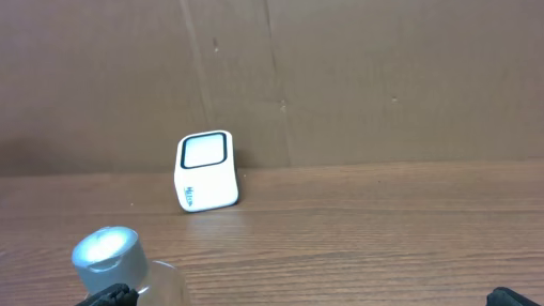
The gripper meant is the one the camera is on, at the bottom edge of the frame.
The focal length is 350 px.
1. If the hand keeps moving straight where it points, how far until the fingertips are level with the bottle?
About 2.6 in.
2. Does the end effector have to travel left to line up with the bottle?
Yes.
